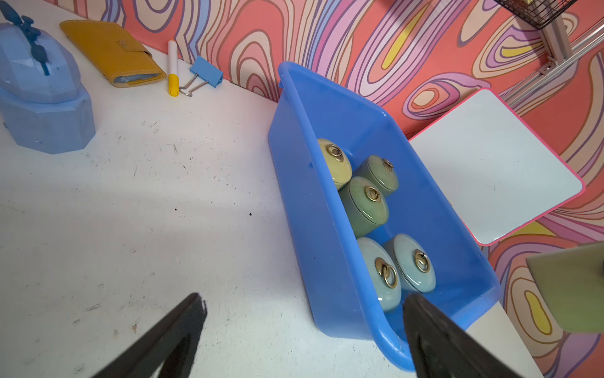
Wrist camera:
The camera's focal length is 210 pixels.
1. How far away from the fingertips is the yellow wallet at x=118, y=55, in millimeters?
401 millimeters
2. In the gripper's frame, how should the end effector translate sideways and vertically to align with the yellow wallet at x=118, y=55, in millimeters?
Left 263 millimeters, up 107 millimeters
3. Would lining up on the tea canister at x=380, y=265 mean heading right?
Yep
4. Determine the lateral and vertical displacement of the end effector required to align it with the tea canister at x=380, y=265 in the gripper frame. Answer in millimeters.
Right 88 millimeters, down 96 millimeters
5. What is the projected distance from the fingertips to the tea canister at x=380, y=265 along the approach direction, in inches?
4.4 inches
